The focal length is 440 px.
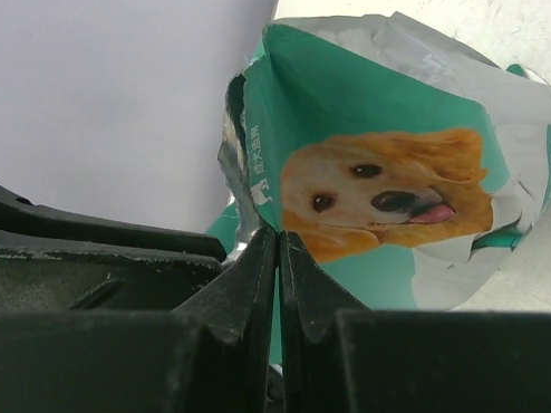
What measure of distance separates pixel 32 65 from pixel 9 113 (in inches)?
2.44

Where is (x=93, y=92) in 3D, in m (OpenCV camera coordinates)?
(-0.233, -0.146, 0.558)

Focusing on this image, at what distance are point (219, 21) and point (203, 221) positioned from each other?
32.1 centimetres

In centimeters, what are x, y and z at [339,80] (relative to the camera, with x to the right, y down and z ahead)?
(2.2, -4.2, 14.6)

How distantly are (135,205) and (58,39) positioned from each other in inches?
9.83

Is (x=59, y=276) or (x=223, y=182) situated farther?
(x=223, y=182)

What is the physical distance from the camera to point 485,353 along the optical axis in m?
0.032

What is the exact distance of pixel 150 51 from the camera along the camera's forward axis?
58.3 cm

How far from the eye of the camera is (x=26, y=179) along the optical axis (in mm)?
547

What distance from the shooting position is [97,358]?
3.2 cm

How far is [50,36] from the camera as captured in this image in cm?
50.4

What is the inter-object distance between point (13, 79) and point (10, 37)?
4.7 centimetres

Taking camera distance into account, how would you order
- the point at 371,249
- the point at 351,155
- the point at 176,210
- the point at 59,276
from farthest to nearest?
the point at 176,210 > the point at 371,249 > the point at 351,155 > the point at 59,276

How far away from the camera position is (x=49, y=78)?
0.520m

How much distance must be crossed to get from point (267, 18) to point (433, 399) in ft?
2.341

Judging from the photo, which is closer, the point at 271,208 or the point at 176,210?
the point at 271,208

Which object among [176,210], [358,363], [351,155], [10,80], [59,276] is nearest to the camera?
[358,363]

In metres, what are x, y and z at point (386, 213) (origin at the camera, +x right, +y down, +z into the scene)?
(0.052, 0.003, 0.203)

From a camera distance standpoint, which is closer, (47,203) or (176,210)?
(47,203)

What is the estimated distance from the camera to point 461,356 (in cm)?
3.2

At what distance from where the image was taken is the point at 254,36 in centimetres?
67.3

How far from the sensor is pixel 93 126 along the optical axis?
575 millimetres

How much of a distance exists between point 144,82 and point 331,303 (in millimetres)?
576
